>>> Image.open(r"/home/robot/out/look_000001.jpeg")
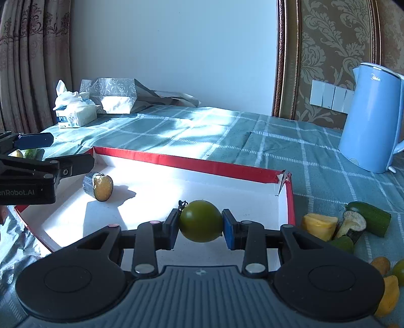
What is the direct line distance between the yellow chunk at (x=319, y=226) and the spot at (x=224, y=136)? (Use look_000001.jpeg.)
29.9 centimeters

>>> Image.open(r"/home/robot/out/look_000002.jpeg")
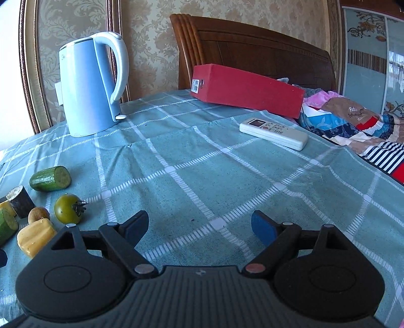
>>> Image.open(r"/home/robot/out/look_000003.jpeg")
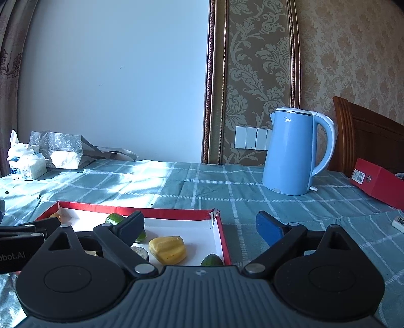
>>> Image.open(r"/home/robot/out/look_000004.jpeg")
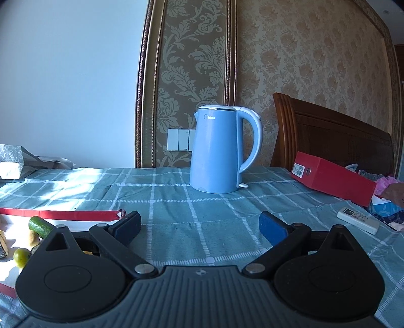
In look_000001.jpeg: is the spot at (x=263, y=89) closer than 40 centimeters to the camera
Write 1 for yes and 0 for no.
0

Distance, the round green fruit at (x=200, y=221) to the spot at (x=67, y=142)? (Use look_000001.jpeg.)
Approximately 46.7 centimeters.

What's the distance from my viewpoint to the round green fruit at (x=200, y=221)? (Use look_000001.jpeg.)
The camera is 11.8 centimeters from the round green fruit at (x=200, y=221).

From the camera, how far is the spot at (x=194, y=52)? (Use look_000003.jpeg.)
I'd say 67.4 centimeters.

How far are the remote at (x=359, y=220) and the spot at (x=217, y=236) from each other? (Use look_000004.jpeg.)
About 34.2 centimeters apart.

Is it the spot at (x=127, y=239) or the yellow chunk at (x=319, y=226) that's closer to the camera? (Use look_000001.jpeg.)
The spot at (x=127, y=239) is nearer.

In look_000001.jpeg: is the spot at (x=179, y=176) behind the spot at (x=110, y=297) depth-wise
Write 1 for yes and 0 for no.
1

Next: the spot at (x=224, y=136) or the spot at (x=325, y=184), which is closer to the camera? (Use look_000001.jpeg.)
Should be the spot at (x=325, y=184).

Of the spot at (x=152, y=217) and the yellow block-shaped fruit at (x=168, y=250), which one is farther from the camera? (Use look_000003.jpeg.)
I think the spot at (x=152, y=217).

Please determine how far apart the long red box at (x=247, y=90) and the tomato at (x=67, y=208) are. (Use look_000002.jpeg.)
43.9 centimeters

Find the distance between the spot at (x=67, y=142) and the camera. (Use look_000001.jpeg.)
Looks like 40.8 centimeters.

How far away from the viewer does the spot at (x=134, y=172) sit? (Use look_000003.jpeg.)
That's 58.2 centimeters.

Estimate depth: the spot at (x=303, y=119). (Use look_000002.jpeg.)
I'd say 53.7 centimeters.

